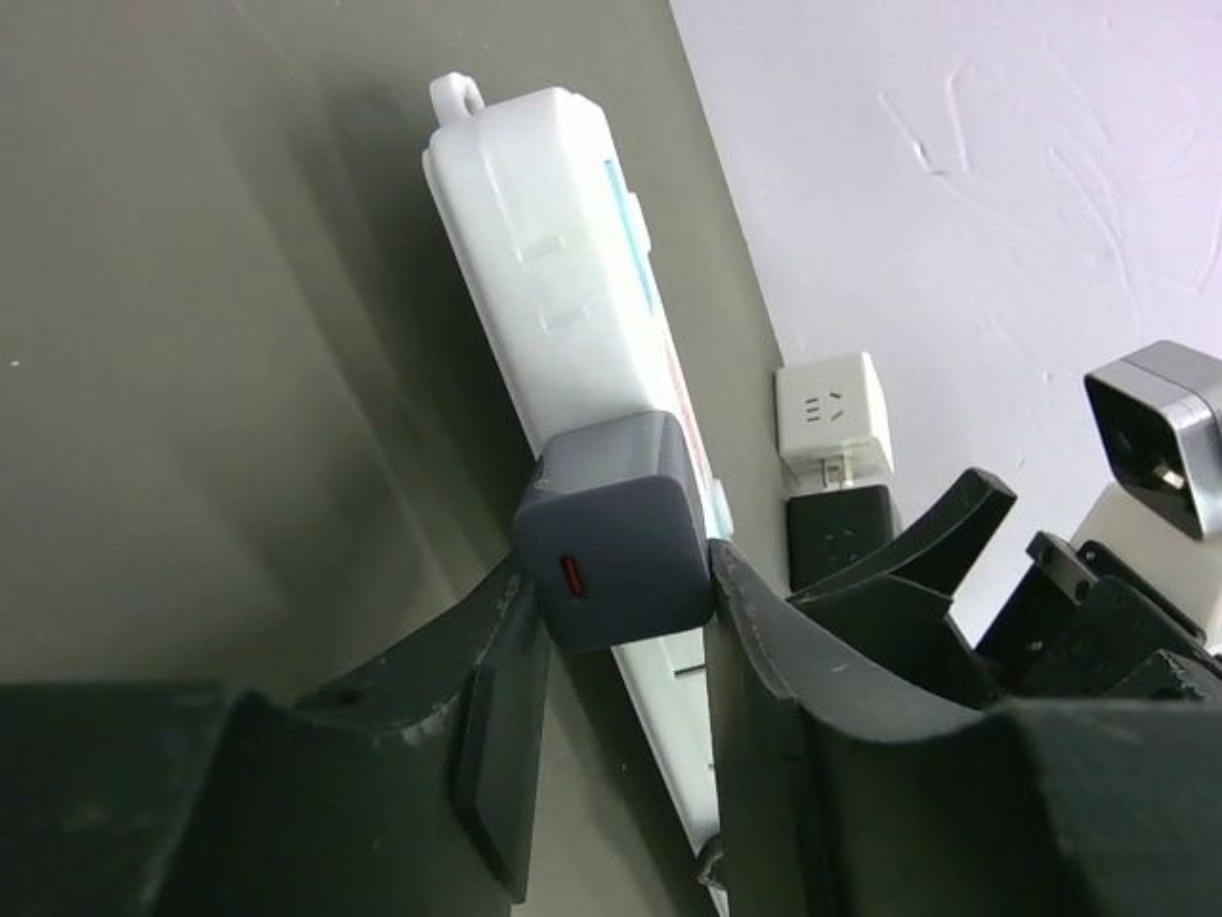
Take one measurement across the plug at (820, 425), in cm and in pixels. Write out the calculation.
Physical size: about 6.3 cm
Edge pixels: (779, 434), (884, 413)
Size in pixels = sqrt((884 - 779)^2 + (434 - 413)^2) = 107 px
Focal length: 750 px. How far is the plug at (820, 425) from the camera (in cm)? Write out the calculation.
Depth = focal length * physical size / size in pixels = 750 * 6.3 / 107 = 44.2 cm
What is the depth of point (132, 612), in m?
0.10
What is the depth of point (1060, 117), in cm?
43.4
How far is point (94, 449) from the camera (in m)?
0.10
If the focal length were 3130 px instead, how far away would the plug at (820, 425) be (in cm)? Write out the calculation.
Depth = focal length * physical size / size in pixels = 3130 * 6.3 / 107 = 184.3 cm
